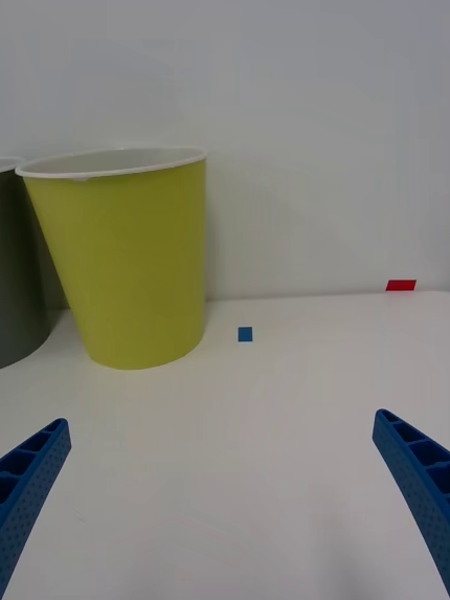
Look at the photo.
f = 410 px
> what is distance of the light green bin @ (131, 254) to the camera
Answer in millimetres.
The camera is 411 millimetres from the light green bin @ (131, 254).
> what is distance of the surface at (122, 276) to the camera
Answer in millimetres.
The camera is 423 millimetres from the surface at (122, 276).
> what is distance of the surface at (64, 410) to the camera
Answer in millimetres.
The camera is 424 millimetres from the surface at (64, 410).
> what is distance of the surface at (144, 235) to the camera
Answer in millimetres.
The camera is 404 millimetres from the surface at (144, 235).
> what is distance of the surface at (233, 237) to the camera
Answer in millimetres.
The camera is 605 millimetres from the surface at (233, 237).
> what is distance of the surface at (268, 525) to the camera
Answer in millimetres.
The camera is 301 millimetres from the surface at (268, 525).
